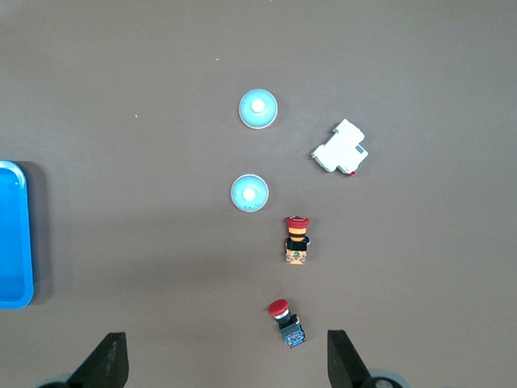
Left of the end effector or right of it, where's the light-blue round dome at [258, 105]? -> right
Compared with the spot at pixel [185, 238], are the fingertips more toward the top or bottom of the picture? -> bottom
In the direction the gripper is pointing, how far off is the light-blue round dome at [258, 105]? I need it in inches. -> about 16in
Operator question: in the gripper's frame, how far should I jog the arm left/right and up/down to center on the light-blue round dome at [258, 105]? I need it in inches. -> right: 1in, then up: 7in
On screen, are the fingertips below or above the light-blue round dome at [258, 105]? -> below
